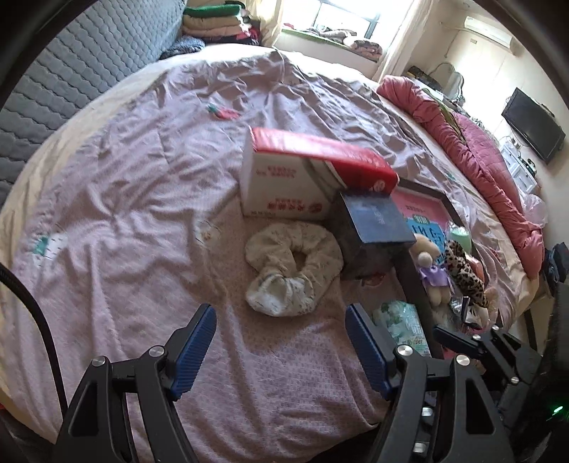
Scanning this image left to right, as in English, would you reach the tray seen at <450, 206> before or after the centre?
after

To bring the tray seen at <450, 206> to the middle of the view, should the viewport pan right or left?
right

